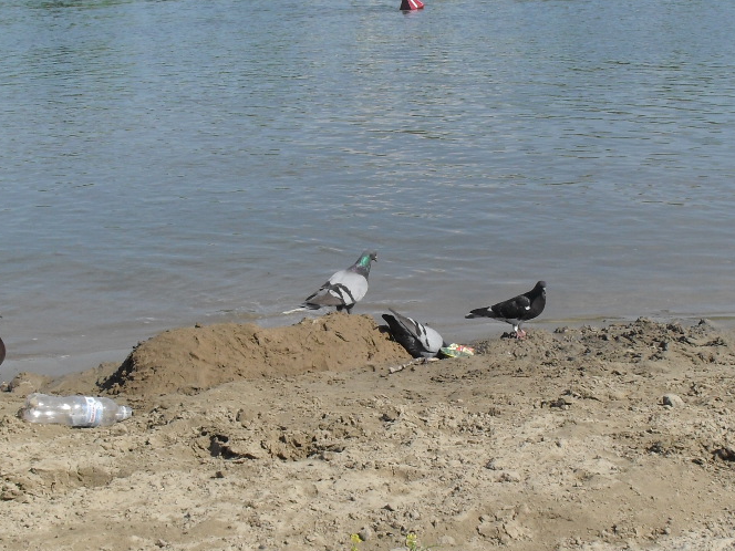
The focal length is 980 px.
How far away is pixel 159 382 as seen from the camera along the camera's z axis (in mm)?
6477

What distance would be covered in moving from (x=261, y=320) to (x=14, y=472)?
13.1 feet

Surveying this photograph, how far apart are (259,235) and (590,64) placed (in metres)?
12.6

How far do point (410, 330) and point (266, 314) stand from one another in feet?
6.70

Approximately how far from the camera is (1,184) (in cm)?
1360

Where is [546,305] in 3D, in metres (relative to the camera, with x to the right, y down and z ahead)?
(1.58, 0.27, 8.55)

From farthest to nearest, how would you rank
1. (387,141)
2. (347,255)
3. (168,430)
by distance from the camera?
(387,141) > (347,255) > (168,430)

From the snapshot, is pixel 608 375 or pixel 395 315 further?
pixel 395 315

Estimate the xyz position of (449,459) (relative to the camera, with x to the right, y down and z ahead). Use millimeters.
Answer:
(401, 896, 4712)

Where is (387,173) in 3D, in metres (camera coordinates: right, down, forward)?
(0.28, -1.37, 13.11)

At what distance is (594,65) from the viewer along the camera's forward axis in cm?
2090

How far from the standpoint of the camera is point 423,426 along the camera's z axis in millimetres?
5161

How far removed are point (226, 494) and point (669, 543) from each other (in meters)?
1.96

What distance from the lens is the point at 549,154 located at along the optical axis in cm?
1364

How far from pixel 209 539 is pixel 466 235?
675 centimetres

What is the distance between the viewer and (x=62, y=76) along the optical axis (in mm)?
22428

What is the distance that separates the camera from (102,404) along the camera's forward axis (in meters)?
5.83

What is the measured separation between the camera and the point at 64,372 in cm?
767

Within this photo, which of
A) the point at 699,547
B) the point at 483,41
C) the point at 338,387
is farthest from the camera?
the point at 483,41

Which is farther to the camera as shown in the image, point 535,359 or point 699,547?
point 535,359

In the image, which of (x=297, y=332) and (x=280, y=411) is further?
(x=297, y=332)

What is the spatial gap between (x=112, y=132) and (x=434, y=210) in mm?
7336

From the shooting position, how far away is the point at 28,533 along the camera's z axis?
4188 millimetres
